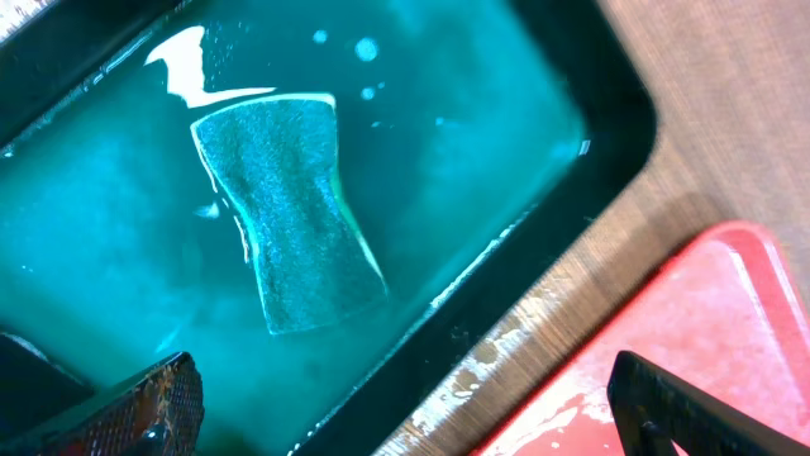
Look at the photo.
> Which is the shorter reach from the fingertips, the dark green tray near 411,342 or the red tray near 713,322?
A) the dark green tray
B) the red tray
A
